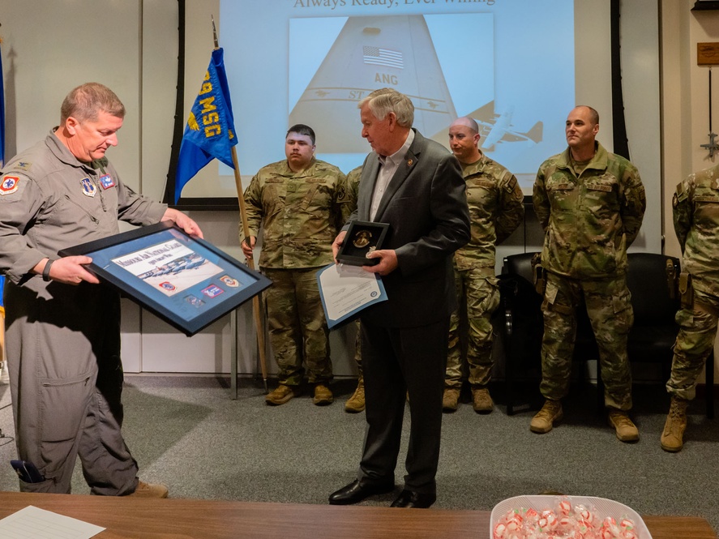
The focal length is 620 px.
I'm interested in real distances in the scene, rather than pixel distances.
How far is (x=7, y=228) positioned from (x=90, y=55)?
3130 mm

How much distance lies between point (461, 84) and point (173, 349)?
9.03 ft

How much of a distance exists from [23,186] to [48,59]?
317 centimetres

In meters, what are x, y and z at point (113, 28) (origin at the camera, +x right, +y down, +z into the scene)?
(-1.74, -1.70, 4.36)

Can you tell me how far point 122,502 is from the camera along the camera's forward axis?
1.06 m

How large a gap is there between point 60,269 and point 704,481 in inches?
105

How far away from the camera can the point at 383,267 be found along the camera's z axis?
2103 mm

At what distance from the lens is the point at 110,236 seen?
6.32ft

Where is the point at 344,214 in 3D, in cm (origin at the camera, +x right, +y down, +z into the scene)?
(-9, -35, 399)

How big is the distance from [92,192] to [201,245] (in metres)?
0.38

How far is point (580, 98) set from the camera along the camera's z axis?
4070 millimetres

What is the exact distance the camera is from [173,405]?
12.5ft

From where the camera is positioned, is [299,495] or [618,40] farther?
[618,40]

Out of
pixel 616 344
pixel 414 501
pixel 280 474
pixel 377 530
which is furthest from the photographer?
pixel 616 344

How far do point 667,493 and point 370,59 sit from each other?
310cm

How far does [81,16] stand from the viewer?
14.4 ft

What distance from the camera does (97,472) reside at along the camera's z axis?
2.25 meters

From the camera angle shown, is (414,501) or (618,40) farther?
(618,40)

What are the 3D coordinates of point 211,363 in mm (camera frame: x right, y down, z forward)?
(-1067, 680, 4469)

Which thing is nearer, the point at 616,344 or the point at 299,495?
the point at 299,495

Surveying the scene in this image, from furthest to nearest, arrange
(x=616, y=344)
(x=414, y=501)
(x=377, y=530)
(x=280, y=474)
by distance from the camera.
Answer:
(x=616, y=344) > (x=280, y=474) > (x=414, y=501) > (x=377, y=530)

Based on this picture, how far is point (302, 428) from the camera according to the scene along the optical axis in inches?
133

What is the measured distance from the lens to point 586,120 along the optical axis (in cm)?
323
